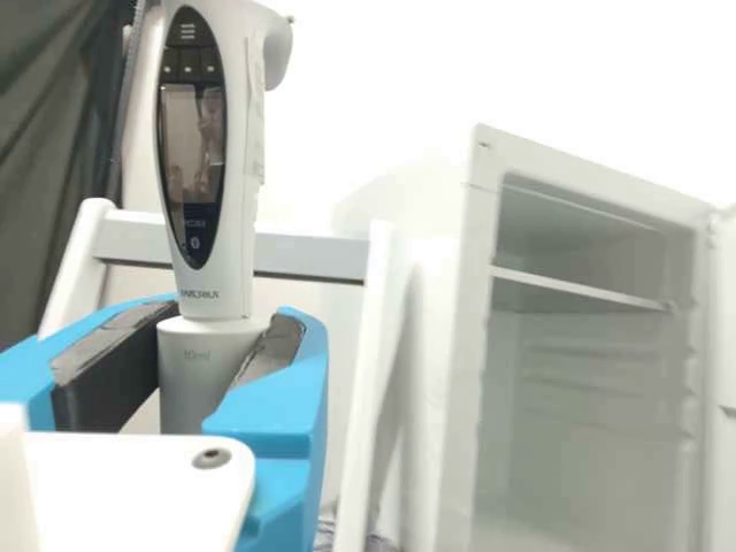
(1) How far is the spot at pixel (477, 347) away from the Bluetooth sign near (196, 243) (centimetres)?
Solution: 32.9
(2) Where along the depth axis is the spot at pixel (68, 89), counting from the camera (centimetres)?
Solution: 119.6
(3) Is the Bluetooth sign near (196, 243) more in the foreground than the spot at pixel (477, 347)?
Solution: Yep.
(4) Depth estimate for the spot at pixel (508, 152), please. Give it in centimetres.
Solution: 43.8
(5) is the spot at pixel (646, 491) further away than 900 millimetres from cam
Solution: Nope.
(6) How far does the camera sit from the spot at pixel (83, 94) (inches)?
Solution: 47.2
